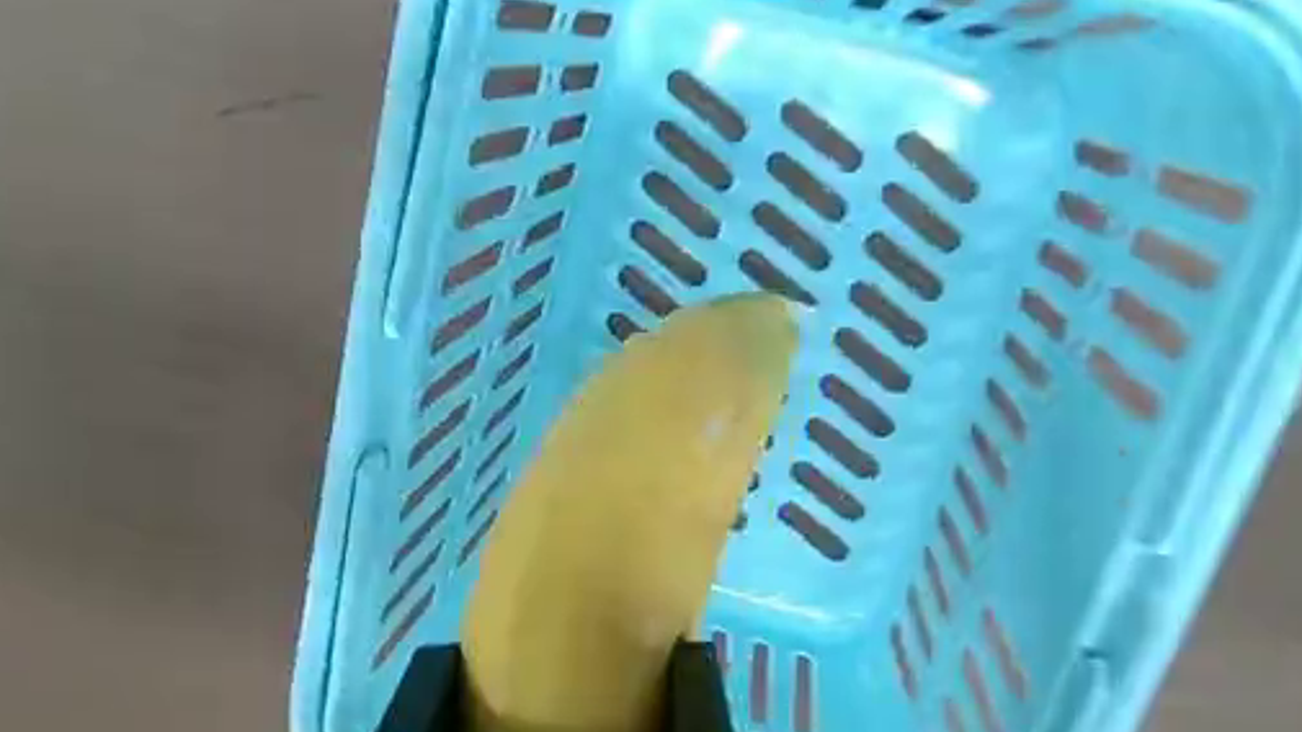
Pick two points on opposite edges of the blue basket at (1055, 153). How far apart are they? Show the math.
True size ≈ 19.8 cm
Edge pixels: (358, 259), (1293, 404)
Size in the image = √((1293 − 358)² + (404 − 259)²) = 946 px
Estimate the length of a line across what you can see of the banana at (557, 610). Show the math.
True size ≈ 3.0 cm
Edge pixels: (474, 591), (674, 639)
Size in the image = √((674 − 474)² + (639 − 591)²) = 206 px
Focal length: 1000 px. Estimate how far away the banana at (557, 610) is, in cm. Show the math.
Distance = focal length × true size / size in the image = 1000 × 3.0 / 206 = 14.6 cm
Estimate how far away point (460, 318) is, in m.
0.27
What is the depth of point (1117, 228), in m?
0.27
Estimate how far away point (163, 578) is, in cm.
43.5
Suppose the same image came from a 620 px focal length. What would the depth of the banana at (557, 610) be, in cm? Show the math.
Distance = focal length × true size / size in the image = 620 × 3.0 / 206 = 9.0 cm
